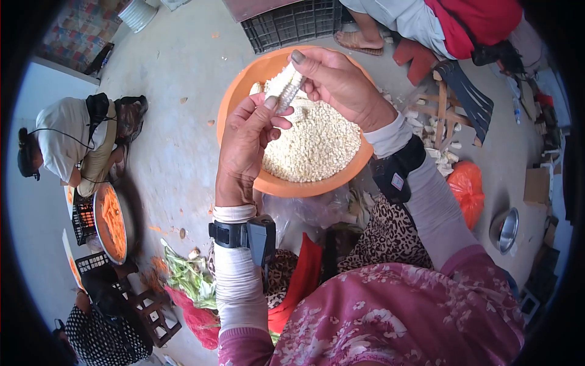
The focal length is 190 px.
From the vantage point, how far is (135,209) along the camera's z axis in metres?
0.822

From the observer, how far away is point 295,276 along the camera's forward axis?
1.205 feet

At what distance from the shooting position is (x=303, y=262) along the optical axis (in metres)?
0.412

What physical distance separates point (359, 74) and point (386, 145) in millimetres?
92

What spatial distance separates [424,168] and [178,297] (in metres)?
1.208

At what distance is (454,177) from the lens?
59.2 cm

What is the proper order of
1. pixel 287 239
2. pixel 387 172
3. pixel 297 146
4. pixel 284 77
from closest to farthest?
1. pixel 387 172
2. pixel 284 77
3. pixel 297 146
4. pixel 287 239

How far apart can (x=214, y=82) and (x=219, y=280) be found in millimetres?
861

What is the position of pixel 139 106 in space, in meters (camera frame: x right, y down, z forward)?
(-0.973, -0.452, 0.821)

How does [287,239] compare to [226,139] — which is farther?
[287,239]

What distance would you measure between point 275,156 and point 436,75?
0.572 meters

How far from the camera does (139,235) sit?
0.822 metres

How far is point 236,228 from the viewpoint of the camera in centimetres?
23.8

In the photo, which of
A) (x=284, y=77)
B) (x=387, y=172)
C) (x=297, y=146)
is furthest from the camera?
(x=297, y=146)

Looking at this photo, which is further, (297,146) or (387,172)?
(297,146)

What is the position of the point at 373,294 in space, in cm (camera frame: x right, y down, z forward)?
(11.5, 16.7, 21.3)

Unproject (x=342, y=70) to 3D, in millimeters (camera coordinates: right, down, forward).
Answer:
(54, -119, 178)

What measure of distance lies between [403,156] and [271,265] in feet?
1.066

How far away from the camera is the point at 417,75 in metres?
0.596

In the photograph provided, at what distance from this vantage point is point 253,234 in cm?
22.6

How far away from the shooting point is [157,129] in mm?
812

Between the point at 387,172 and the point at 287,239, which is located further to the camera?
the point at 287,239

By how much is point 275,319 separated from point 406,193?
0.348 metres
